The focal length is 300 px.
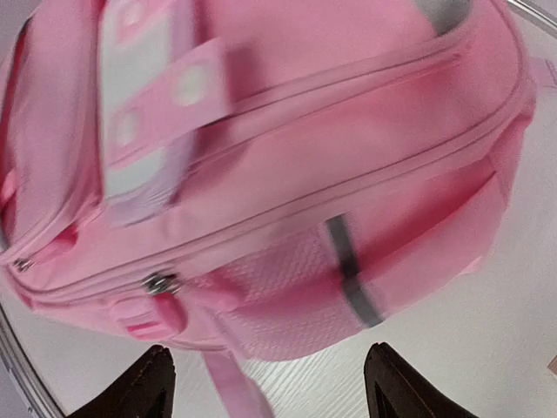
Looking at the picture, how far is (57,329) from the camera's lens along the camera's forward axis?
0.305 metres

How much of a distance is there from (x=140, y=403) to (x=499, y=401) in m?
0.246

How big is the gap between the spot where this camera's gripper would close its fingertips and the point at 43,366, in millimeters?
452

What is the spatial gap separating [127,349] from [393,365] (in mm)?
281

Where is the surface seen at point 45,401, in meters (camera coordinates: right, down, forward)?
(-0.349, 0.296, 0.303)

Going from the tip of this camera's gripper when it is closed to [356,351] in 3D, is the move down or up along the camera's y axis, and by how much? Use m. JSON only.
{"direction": "down", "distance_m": 0.051}

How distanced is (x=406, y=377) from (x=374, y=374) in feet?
0.067

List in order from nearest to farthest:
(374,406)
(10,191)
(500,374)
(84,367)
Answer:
(374,406) → (10,191) → (500,374) → (84,367)

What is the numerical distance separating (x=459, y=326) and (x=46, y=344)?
1.602 ft

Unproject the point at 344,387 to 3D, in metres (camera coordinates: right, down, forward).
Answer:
(0.054, 0.134, 0.194)

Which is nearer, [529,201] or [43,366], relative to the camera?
[529,201]

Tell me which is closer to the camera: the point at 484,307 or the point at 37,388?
the point at 484,307

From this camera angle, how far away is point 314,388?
20.1 centimetres

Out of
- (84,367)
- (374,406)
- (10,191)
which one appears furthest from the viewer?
(84,367)

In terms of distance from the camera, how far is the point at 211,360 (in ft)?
0.755

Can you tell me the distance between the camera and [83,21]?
13.1 centimetres

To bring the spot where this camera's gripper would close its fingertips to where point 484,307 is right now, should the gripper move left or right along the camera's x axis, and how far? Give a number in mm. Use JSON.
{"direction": "right", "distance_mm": 148}

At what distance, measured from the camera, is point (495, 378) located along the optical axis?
0.513 ft

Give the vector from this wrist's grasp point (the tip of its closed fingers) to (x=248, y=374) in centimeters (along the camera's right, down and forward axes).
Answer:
(-2.1, 8.3, 12.4)

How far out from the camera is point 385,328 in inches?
7.48

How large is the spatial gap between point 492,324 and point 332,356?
12.1cm

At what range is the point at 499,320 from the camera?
163mm

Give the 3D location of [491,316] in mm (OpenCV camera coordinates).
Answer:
(156, 76, 165)

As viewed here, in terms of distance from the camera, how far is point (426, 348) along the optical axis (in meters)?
0.178

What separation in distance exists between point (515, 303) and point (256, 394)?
21.3cm

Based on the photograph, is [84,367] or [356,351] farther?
[84,367]

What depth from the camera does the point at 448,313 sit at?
0.578ft
